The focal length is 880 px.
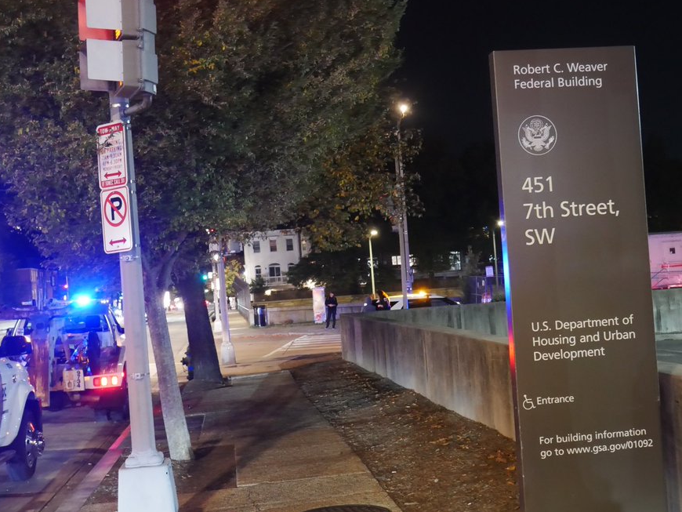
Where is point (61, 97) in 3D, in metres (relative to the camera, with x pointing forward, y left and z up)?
(9.31, 2.94, 1.66)

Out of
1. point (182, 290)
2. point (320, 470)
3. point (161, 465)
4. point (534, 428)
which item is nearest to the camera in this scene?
point (534, 428)

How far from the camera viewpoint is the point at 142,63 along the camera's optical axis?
745 cm

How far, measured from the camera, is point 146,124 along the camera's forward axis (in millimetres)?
9735

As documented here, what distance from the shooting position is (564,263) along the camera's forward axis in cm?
548

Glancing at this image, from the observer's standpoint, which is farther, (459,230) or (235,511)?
(459,230)

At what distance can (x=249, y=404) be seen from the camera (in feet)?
52.0

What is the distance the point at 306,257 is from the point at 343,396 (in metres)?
59.6

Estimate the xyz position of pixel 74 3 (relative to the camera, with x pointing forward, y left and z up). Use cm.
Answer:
(999, 299, 284)

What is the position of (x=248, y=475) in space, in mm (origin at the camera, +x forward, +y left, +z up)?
(9598, 1005, -2397)

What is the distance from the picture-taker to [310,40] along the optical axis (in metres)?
11.2

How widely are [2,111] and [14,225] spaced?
8.30ft

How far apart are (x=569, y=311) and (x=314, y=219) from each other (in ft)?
46.1

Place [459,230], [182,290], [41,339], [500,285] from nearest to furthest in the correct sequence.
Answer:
[41,339], [182,290], [500,285], [459,230]

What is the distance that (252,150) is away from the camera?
34.6 feet

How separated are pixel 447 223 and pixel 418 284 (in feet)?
24.7

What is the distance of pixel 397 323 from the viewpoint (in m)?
15.7

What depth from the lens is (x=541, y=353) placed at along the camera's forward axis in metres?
5.42

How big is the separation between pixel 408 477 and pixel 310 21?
5.82 metres

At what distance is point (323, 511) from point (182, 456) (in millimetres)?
3293

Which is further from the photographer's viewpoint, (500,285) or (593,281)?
(500,285)

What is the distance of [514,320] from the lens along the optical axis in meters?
5.37

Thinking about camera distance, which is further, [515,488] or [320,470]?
[320,470]
